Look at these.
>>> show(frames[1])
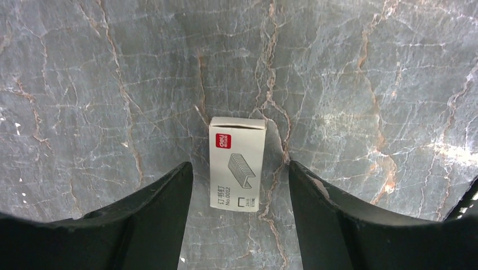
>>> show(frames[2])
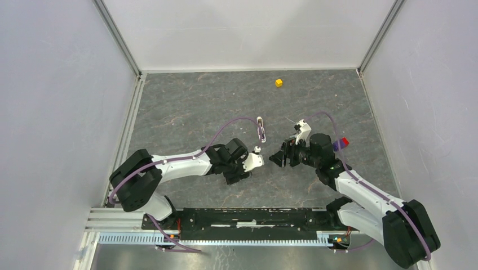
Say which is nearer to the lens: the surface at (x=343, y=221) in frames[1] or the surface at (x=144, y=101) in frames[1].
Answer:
Of the surface at (x=343, y=221) in frames[1] and the surface at (x=144, y=101) in frames[1], the one in front from the camera's view is the surface at (x=343, y=221) in frames[1].
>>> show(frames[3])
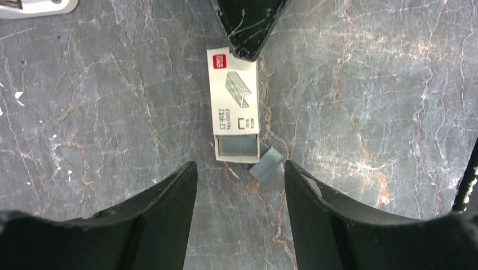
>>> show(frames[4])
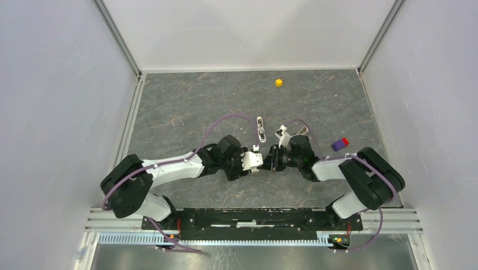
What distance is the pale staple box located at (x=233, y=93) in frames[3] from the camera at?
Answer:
The pale staple box located at (x=233, y=93) in frames[3] has a depth from the camera of 6.0in.
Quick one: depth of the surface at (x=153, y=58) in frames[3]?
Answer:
The depth of the surface at (x=153, y=58) in frames[3] is 6.7in.
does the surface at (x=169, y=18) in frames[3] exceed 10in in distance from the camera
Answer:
no
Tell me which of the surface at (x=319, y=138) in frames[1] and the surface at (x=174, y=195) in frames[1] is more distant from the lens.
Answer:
Between the surface at (x=319, y=138) in frames[1] and the surface at (x=174, y=195) in frames[1], the greater distance from the camera belongs to the surface at (x=319, y=138) in frames[1].
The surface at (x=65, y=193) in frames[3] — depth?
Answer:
The distance from the camera to the surface at (x=65, y=193) in frames[3] comes out to 8.0in.
